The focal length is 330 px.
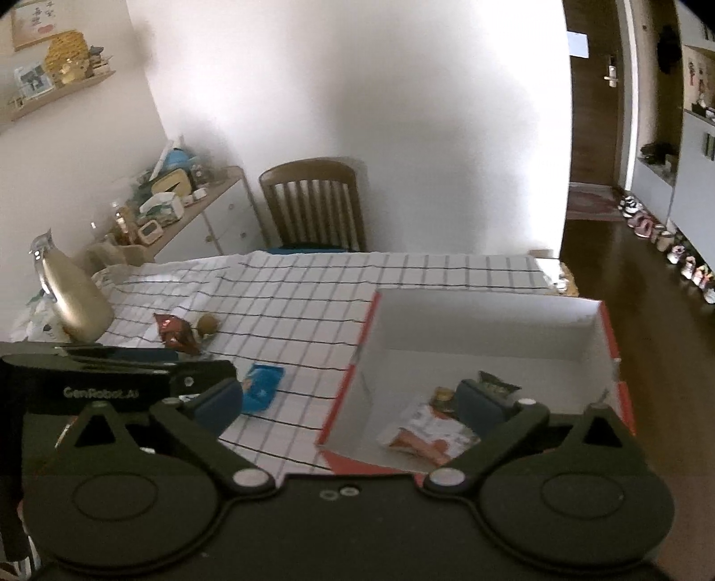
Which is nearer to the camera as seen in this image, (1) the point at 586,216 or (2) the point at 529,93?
(2) the point at 529,93

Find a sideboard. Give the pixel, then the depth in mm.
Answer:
(201, 210), 1075 mm

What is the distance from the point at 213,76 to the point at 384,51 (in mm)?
676

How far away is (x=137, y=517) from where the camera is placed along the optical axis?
0.126 ft

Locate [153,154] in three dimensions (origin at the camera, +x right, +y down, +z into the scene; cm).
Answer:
(-87.3, -66.7, 116.5)

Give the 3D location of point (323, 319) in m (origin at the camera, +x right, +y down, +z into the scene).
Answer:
(-0.047, 0.022, 0.544)

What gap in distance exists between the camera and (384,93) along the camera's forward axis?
96.1 centimetres

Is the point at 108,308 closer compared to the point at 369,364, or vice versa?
the point at 369,364

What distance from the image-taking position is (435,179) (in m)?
1.137

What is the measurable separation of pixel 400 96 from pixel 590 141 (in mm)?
2184

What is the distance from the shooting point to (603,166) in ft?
6.783

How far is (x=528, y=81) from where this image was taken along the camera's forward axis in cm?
78.7

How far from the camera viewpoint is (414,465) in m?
0.326

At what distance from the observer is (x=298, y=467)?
35.8 centimetres

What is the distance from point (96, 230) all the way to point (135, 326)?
51.4 centimetres

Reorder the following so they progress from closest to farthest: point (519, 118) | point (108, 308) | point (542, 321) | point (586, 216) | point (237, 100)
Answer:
point (542, 321) < point (108, 308) < point (519, 118) < point (237, 100) < point (586, 216)

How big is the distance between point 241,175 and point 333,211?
43.4cm

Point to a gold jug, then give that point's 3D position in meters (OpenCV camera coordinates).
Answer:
(74, 300), at (-0.660, -0.015, 0.587)

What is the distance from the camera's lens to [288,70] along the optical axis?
96.1 cm
